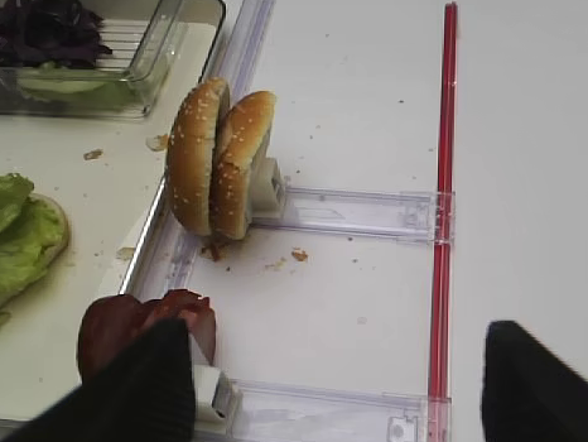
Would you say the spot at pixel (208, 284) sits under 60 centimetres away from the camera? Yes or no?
Yes
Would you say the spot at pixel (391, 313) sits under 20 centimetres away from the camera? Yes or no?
No
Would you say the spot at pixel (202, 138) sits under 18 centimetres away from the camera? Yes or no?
No
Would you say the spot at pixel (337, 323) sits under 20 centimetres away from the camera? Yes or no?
No
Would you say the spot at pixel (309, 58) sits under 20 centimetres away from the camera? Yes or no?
No
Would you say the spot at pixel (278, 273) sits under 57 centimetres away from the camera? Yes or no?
Yes
